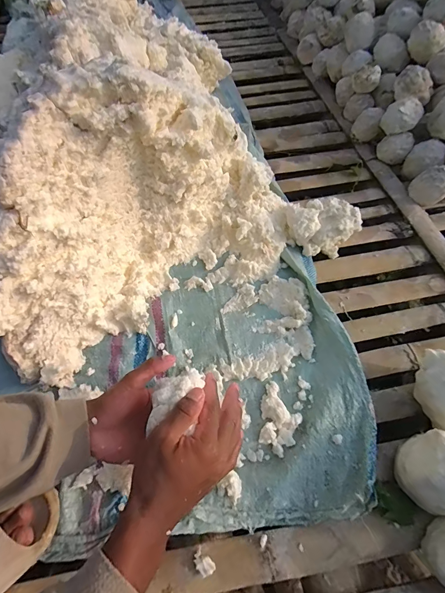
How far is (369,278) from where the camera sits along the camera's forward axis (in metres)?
0.634

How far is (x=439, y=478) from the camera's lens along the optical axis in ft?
1.348

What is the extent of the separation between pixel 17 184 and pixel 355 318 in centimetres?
56.1

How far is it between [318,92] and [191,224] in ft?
2.067

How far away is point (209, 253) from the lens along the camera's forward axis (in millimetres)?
618

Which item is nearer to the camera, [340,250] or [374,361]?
[374,361]

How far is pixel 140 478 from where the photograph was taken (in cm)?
31.7

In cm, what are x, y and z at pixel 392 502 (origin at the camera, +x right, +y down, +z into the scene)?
(21.0, 25.4, 45.6)

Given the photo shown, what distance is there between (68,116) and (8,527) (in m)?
0.532

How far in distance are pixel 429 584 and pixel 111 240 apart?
60.7 cm

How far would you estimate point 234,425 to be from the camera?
0.382 metres

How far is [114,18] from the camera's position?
2.260 ft

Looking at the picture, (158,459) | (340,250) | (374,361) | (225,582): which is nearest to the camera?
(158,459)

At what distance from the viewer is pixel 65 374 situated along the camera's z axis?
51.9 cm

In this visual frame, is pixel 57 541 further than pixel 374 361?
No

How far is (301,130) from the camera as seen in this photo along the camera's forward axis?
0.828 m

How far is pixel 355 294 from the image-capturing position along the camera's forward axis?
0.617 m

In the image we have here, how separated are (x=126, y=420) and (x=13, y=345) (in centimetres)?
24.2

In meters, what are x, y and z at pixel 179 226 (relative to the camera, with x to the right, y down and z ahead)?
(-0.081, -0.130, 0.577)

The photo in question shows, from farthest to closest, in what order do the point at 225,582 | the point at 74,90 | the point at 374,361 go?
the point at 374,361, the point at 225,582, the point at 74,90

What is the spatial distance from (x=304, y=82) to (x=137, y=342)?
0.897 metres

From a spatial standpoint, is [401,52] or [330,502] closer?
[330,502]

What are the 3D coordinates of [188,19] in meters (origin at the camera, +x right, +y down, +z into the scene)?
(-0.127, -1.024, 1.099)
